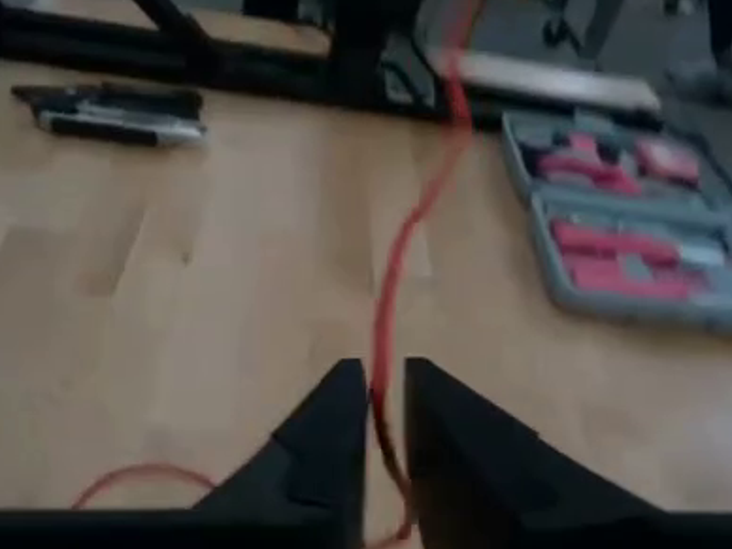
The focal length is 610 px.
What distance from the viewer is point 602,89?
728 millimetres

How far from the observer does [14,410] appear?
0.31 metres

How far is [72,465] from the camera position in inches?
11.74

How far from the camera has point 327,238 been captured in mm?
463

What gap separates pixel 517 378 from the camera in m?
0.40

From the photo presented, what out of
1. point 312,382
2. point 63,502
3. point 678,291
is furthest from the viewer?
point 678,291

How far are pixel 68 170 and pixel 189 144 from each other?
0.332 ft

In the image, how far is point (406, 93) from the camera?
61.2cm

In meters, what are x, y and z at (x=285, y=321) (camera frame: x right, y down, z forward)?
(-0.053, 0.031, 0.395)

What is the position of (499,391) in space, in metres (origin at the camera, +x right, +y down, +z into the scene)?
(0.083, 0.074, 0.391)

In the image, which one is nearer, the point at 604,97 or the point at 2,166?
the point at 2,166

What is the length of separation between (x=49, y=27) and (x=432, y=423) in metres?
0.64

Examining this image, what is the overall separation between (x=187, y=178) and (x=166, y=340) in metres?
0.17

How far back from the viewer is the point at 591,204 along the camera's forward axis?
0.53 m

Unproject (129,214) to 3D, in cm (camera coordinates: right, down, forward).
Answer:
(-17.4, -4.4, 43.7)

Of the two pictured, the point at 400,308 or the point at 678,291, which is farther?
the point at 678,291

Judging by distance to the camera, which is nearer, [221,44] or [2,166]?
[2,166]

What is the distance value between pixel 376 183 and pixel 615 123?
29.8 centimetres

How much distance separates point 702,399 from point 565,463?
0.41 meters

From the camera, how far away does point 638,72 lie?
2.94m

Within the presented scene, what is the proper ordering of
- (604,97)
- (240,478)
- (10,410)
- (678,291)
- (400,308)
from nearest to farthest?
(240,478)
(10,410)
(400,308)
(678,291)
(604,97)

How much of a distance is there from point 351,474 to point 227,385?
30.1cm

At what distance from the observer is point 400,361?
0.39 m
